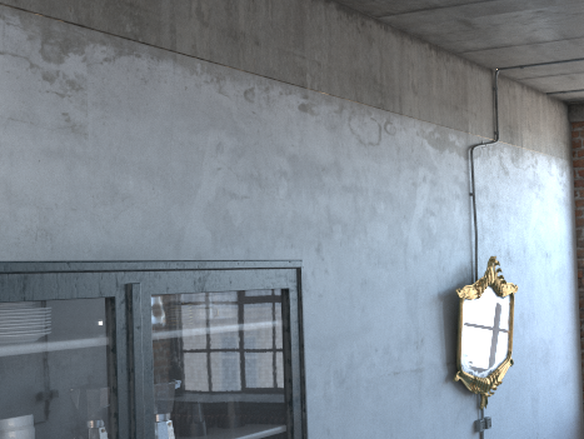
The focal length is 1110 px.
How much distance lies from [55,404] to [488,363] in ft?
17.5

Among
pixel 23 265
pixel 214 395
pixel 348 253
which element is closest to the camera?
pixel 23 265

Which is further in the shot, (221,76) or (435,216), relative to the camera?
(435,216)

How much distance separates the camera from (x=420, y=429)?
7490mm

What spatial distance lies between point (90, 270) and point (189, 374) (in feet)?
2.34

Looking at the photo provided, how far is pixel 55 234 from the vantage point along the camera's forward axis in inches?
180

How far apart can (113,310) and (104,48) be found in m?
1.43

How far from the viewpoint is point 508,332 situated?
8.88 m

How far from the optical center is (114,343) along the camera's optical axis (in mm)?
3953

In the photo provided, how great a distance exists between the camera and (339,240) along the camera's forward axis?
664 centimetres

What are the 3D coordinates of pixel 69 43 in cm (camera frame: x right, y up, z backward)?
(-91, 73, -472)

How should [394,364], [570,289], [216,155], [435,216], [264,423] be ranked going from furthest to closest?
[570,289] → [435,216] → [394,364] → [216,155] → [264,423]

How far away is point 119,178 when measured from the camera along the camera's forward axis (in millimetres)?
4941

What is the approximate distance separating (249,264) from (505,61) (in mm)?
4763

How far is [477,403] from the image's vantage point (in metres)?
8.41

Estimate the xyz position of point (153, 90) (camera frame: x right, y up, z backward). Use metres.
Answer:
(-0.63, 0.59, -5.18)

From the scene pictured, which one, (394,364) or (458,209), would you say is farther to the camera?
(458,209)

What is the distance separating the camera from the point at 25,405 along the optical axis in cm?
360

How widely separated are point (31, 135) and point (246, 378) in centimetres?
130

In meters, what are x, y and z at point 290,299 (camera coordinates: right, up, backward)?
(0.00, -0.36, -4.97)

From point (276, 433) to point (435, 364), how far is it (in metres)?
3.11

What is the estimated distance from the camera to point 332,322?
650cm
